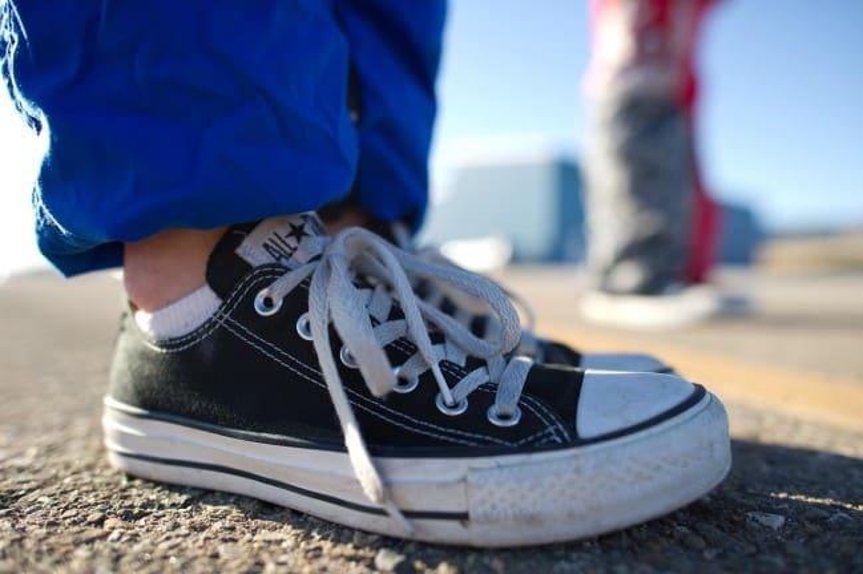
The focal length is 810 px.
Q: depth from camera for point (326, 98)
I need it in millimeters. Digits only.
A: 429
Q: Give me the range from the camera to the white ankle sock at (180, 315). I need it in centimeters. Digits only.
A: 40.0
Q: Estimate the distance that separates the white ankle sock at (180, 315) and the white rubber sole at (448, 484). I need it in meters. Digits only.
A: 0.161
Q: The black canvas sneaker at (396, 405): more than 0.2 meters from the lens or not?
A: Yes.
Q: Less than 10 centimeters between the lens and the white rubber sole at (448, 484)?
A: No.
